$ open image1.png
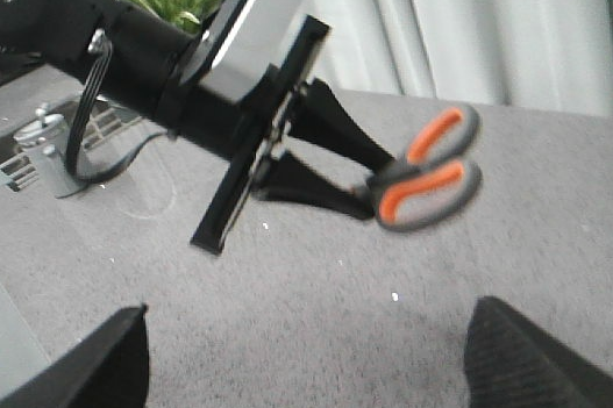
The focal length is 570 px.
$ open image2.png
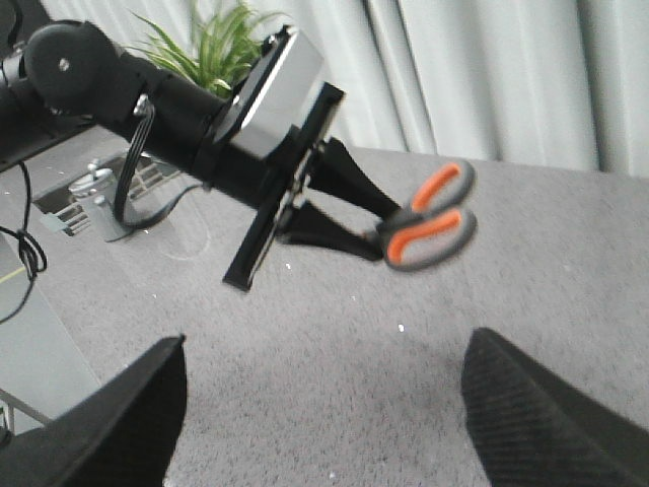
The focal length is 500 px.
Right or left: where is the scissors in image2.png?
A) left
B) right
B) right
